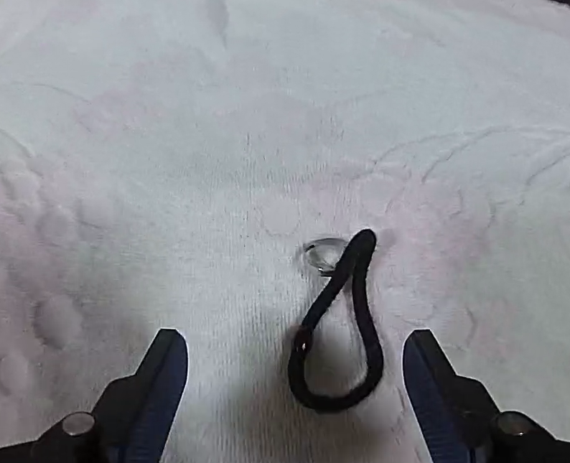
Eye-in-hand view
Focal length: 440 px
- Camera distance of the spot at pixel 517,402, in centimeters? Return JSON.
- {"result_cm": 13.7}
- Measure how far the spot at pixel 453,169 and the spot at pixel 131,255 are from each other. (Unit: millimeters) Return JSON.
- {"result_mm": 155}
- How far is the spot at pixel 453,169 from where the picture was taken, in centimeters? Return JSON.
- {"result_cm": 20.7}
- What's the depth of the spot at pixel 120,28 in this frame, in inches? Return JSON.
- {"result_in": 11.0}
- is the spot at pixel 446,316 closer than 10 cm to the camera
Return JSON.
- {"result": false}
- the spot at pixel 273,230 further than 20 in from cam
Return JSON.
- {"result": false}
